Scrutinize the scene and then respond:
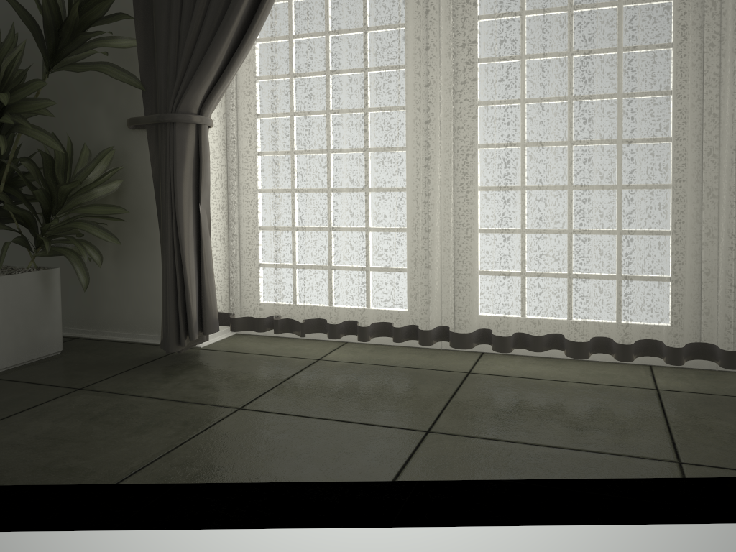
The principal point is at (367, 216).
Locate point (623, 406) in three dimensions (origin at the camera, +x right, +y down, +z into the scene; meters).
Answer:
(0.77, 0.57, 1.90)

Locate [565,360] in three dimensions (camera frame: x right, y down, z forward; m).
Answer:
(0.75, 0.55, 2.42)

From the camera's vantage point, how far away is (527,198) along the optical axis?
2.19 metres

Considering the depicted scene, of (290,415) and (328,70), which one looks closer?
(290,415)

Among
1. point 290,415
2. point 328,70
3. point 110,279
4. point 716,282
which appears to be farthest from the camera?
point 110,279

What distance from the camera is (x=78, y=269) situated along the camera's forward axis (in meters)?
2.55

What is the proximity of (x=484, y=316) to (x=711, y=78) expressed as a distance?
1073 millimetres

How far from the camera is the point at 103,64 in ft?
8.10

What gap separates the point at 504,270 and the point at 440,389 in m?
0.45

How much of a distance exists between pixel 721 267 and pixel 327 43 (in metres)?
1.54

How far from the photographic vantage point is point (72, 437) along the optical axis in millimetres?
1707

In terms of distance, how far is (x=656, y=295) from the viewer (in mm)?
2083

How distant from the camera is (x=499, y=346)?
2164mm

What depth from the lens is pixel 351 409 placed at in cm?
190

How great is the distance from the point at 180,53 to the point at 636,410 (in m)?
1.95

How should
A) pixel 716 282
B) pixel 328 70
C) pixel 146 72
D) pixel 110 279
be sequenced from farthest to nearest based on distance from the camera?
1. pixel 110 279
2. pixel 146 72
3. pixel 328 70
4. pixel 716 282

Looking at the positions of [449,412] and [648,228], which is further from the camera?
[648,228]

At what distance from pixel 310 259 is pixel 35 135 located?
110cm

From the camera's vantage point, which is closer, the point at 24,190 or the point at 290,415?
the point at 290,415

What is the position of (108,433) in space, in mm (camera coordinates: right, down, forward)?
(-710, 593, 1735)

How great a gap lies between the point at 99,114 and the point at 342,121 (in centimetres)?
121

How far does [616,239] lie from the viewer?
81.9 inches

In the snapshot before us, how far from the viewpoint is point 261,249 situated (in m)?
2.51
